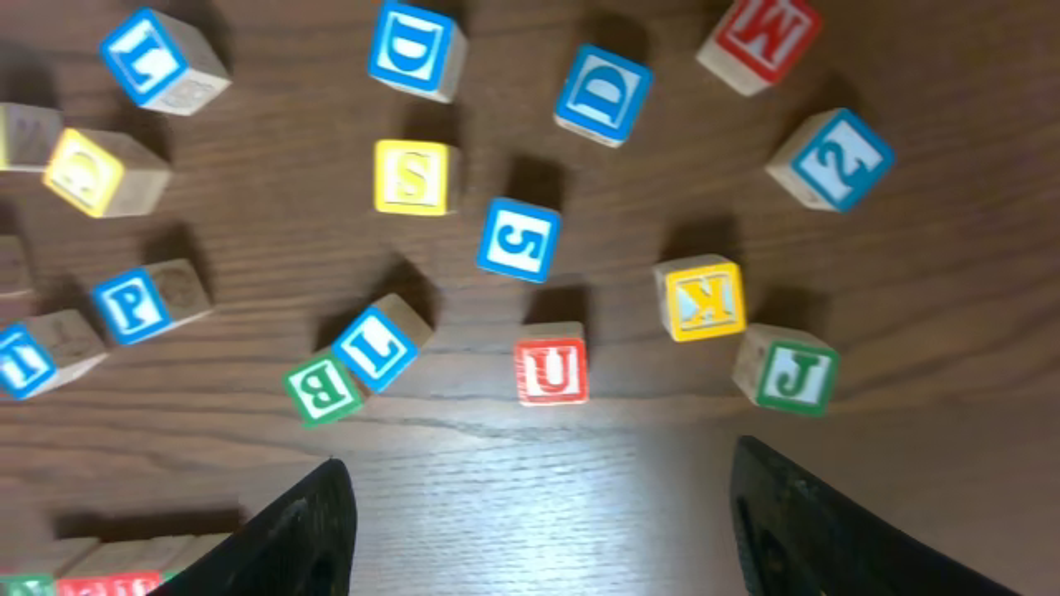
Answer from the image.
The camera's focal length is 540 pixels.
Planning a pinch grasp: is the yellow-faced cube located at (414, 163) narrower than the 19 millimeters finger gap? Write 1 for yes and 0 for no.
0
Depth of the green-edged cube located at (785, 373) from the viewer, in mm? Roughly is fine. Number only.
228
